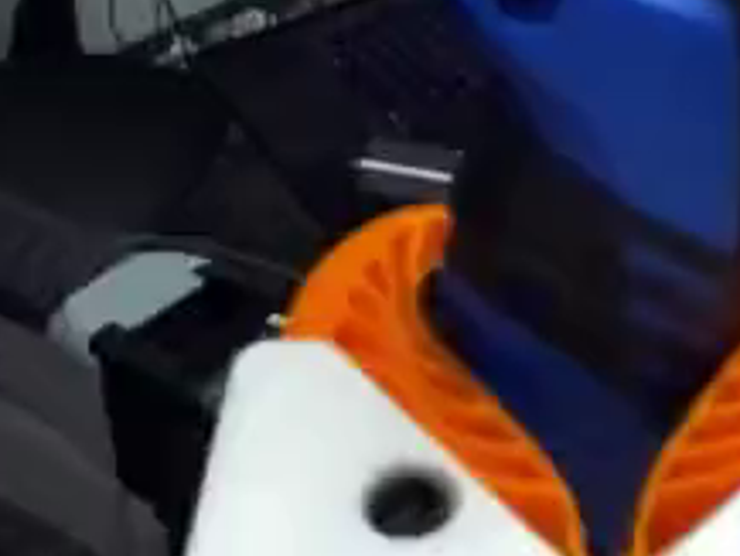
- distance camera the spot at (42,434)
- It's about 48.1 cm away.
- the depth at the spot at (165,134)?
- The camera is 187.1 cm from the spot at (165,134).
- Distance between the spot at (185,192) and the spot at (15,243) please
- That's roughly 131.9 cm.
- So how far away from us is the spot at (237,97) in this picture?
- The camera is 104.0 cm from the spot at (237,97).
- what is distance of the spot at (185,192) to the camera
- It's about 177.7 cm away.
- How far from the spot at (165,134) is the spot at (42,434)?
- 142.6 cm
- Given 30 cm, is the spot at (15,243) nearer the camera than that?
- Nope
